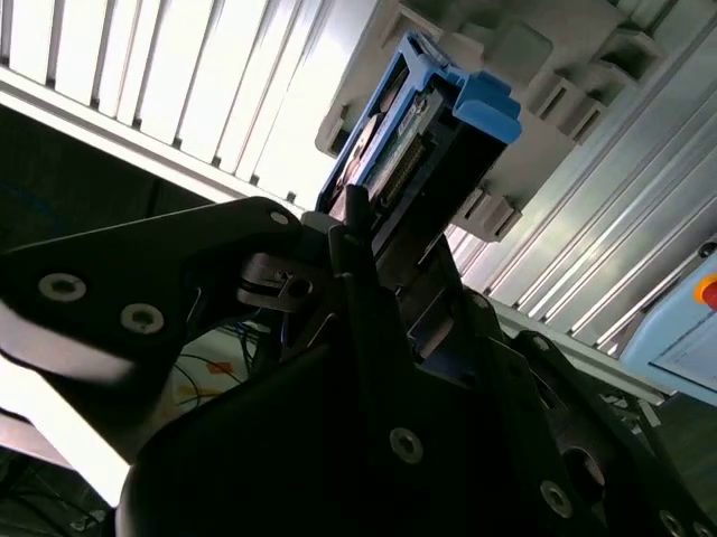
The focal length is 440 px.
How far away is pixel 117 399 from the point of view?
6.9 centimetres

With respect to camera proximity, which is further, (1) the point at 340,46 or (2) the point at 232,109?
(2) the point at 232,109

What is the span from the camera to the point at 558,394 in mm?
110

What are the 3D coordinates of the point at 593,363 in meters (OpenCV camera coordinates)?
(0.287, 0.118, 0.535)

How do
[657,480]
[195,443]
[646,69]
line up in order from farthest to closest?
[646,69] > [657,480] > [195,443]

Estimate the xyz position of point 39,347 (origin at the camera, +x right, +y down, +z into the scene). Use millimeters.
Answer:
(-47, 12, 65)

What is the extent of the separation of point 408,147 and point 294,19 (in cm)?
28.7

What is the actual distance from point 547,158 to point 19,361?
42.0 centimetres

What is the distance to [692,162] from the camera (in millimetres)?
404

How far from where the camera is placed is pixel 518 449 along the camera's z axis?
7.5cm

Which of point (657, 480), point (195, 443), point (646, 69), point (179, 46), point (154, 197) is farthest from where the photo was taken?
point (154, 197)

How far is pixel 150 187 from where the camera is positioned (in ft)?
4.367

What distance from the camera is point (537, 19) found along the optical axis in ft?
1.138

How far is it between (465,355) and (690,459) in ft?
8.145

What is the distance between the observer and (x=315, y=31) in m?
0.366

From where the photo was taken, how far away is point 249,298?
0.108m

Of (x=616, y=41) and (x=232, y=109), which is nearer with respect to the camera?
(x=616, y=41)

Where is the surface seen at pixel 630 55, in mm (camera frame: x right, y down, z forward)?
(210, -163, 337)

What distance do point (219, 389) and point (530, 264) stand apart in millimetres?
1401

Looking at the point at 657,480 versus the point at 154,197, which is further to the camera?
the point at 154,197

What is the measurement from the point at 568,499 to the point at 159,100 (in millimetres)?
439

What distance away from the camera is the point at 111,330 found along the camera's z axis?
2.61 inches

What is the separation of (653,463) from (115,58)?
1.510 feet
